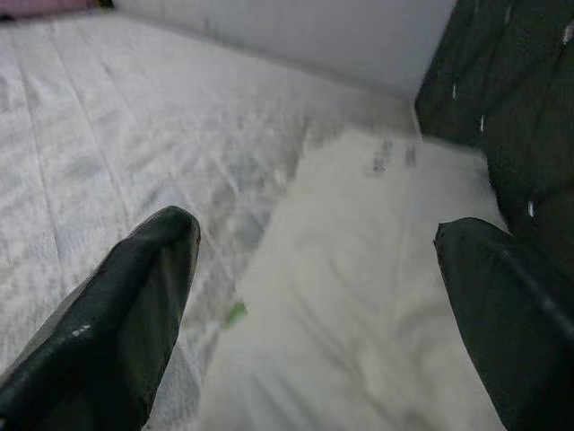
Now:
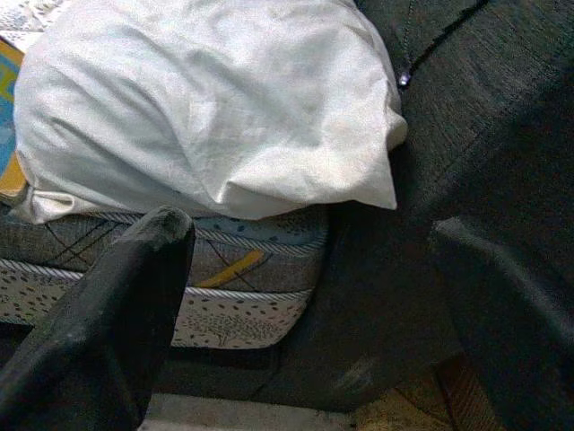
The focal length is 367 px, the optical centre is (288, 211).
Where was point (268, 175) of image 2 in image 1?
out of view
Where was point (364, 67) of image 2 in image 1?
out of view
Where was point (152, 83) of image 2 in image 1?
out of view
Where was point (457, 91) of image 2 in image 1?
out of view
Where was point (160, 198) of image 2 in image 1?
out of view
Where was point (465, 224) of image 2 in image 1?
on the gripper
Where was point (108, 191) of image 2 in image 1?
out of view
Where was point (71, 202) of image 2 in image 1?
out of view
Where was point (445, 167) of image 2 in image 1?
out of view
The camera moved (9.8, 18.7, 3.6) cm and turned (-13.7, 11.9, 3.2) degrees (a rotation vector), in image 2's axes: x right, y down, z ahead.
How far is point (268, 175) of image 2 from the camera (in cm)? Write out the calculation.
Match in image 1: out of view, so can't triangulate
Depth by eye ≈ 25.6 cm
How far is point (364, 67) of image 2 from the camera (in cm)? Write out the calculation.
Match in image 1: out of view, so can't triangulate
Depth by eye ≈ 26.4 cm
